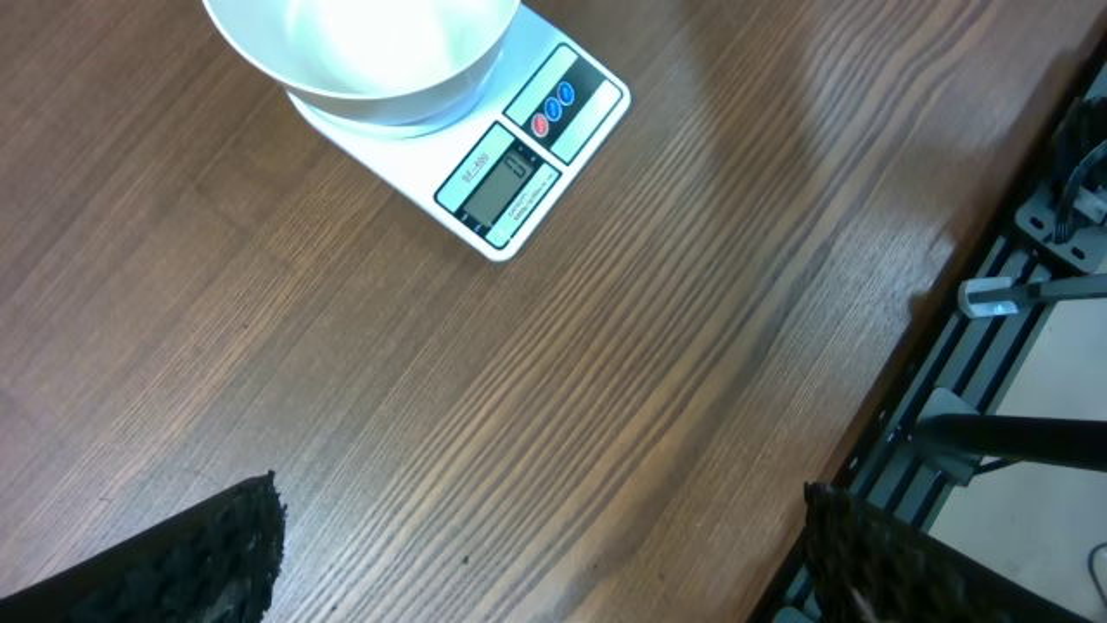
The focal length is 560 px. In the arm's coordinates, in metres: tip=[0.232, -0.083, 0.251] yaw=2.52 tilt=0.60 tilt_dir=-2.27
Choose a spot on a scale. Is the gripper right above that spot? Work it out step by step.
Scale: at (486, 163)
Spot straight below the gripper: (528, 423)
Gap right in the picture ≈ -0.030 m
Gap up in the picture ≈ 0.163 m
Picture right, in the arm's axes = (cos(yaw), sin(yaw)) = (cos(2.52), sin(2.52)) = (-0.813, 0.582)
Picture up, in the arm's axes = (-sin(yaw), cos(yaw)) = (-0.582, -0.813)
Move = gap right * picture right + gap up * picture up = -0.030 * (-0.813, 0.582) + 0.163 * (-0.582, -0.813) = (-0.070, -0.150) m
Goal = tip + move = (0.232, -0.083) + (-0.070, -0.150) = (0.162, -0.233) m
Distance to move = sqrt((-0.070)^2 + (-0.150)^2) = 0.166 m
Lined up (within 0.02 m)? 0.166 >= 0.02, so no
